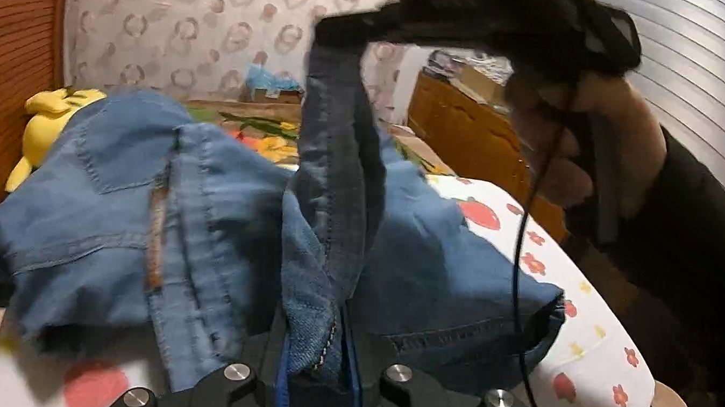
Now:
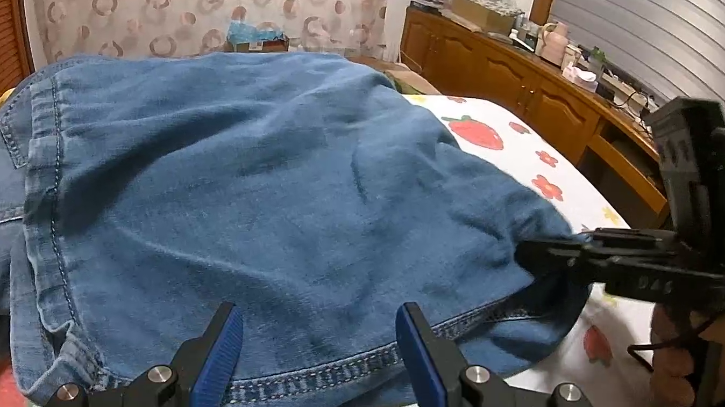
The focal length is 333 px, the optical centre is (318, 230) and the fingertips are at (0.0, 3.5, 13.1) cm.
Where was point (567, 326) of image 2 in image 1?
[539, 367]
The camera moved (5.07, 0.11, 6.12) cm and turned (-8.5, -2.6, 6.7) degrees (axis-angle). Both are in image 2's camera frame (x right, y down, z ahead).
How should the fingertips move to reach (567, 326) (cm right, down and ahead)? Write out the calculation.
Match in image 1: (539, 367)
Lens distortion: too large to triangulate
Depth ~ 14.7 cm
Right of the camera ~ 14.5 cm
Down from the camera ~ 5.6 cm
From the fingertips = (right, down, depth) - fingertips = (14.5, 5.6, 14.7) - (0.0, 3.5, 13.1) = (14.5, 2.1, 1.6) cm
Is that point where the fingertips would close? no
